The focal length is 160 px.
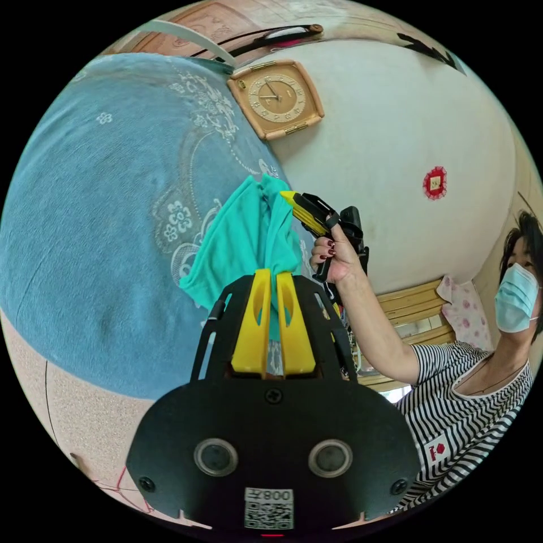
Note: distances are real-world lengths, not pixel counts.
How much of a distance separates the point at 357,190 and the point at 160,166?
128.8 cm

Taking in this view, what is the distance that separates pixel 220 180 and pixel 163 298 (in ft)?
0.941

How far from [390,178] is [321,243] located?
47.88 inches

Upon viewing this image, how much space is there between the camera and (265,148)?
0.694 m

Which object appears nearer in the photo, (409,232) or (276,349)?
(276,349)

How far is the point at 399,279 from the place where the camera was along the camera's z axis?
6.240ft

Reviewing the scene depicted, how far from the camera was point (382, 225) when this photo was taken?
125.4 cm

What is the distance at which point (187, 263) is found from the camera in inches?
8.05

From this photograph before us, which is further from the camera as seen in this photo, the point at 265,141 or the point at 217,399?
the point at 265,141

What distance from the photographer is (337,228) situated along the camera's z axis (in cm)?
27.5

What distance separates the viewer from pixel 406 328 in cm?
173.6

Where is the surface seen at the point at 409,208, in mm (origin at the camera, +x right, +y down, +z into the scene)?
(1225, -608, 1048)

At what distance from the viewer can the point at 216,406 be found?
0.042 m

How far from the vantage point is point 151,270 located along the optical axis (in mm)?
147

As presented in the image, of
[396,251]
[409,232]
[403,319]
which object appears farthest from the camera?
[403,319]

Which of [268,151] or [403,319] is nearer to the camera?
[268,151]

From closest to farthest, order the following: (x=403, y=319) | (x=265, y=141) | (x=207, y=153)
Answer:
1. (x=207, y=153)
2. (x=265, y=141)
3. (x=403, y=319)

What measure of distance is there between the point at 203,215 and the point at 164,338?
0.203 meters

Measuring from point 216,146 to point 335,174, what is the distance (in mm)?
956

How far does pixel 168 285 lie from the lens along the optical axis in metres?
0.167

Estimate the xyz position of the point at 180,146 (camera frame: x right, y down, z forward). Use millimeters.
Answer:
(-173, -235, 201)

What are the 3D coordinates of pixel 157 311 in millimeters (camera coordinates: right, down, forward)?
(-130, 40, 145)

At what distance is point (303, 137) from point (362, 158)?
44.0cm
